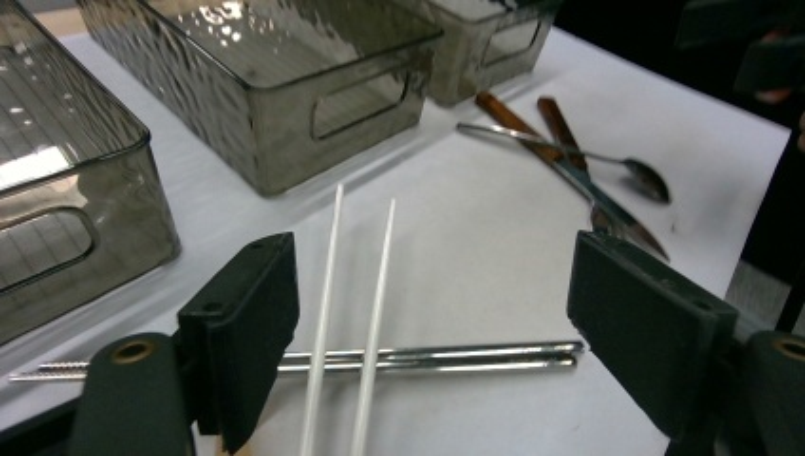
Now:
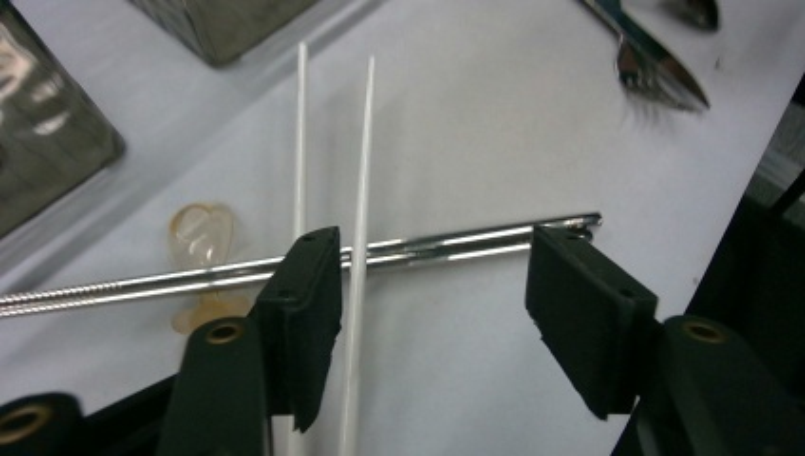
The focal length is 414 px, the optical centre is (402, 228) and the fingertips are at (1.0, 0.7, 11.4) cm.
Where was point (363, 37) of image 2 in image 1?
[385, 184]
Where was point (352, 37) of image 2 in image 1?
[376, 184]
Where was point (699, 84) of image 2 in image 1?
[659, 243]
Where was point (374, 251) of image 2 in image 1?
[384, 356]
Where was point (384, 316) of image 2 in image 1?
[387, 420]
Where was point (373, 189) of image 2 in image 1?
[385, 304]
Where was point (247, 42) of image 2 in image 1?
[294, 181]
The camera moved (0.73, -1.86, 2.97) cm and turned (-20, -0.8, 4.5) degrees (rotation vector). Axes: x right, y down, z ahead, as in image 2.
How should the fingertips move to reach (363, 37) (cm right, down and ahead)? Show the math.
Same point in image 1: (385, 184)
Lens distortion: small
Corrected for the turn = (385, 184) rotated by (20, 0.8, -4.5) degrees = (379, 27)
Parallax in x = 379 − 363 = 16 px
Pixels from centre = 379 − 402 = -23 px
Depth = (focal length × move right − pixels from centre × move ahead) ÷ parallax = (414 × 0.73 − (-23) × 2.97) ÷ 16 = (302.22 − (-68.31)) ÷ 16 = 370.53 ÷ 16 = 23.2 cm
Right of the camera = (x − centre x) × depth ÷ focal length = (363 − 402) × 23.2 ÷ 414 = -2.2 cm
Down from the camera = (y − centre y) × depth ÷ focal length = (37 − 228) × 23.2 ÷ 414 = -10.7 cm
Offset = (right, down, depth) − fingertips = (-2.2, -10.7, 23.2) − (1.0, 0.7, 11.4) = (-3.2, -11.4, 11.8) cm
Between the fingers? no
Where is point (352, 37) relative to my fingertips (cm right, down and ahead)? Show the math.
Same point in image 1: (376, 184)
Lens distortion: small
Corrected for the turn = (376, 184) rotated by (20, 0.8, -4.5) degrees = (370, 28)
Parallax in x = 370 − 352 = 18 px
Pixels from centre = 370 − 402 = -32 px
Depth = (focal length × move right − pixels from centre × move ahead) ÷ parallax = (414 × 0.73 − (-32) × 2.97) ÷ 18 = (302.22 − (-95.04)) ÷ 18 = 397.26 ÷ 18 = 22.1 cm
Right of the camera = (x − centre x) × depth ÷ focal length = (352 − 402) × 22.1 ÷ 414 = -2.7 cm
Down from the camera = (y − centre y) × depth ÷ focal length = (37 − 228) × 22.1 ÷ 414 = -10.2 cm
Offset = (right, down, depth) − fingertips = (-2.7, -10.2, 22.1) − (1.0, 0.7, 11.4) = (-3.7, -10.9, 10.7) cm
Between the fingers? no
